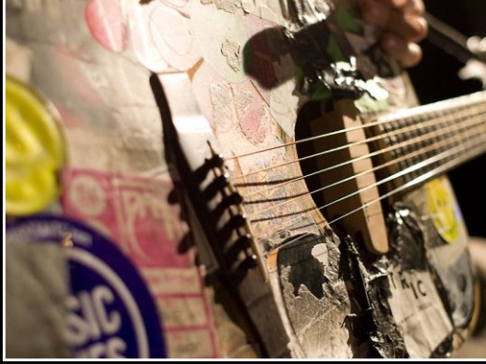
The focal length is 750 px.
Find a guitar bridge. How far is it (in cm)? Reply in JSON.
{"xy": [203, 183], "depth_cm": 55.1}
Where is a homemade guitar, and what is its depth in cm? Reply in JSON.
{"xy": [254, 144], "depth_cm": 59.3}
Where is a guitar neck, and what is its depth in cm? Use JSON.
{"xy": [457, 131], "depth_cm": 87.0}
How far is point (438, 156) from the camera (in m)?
0.81
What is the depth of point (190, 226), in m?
0.55
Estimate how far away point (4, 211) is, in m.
0.53
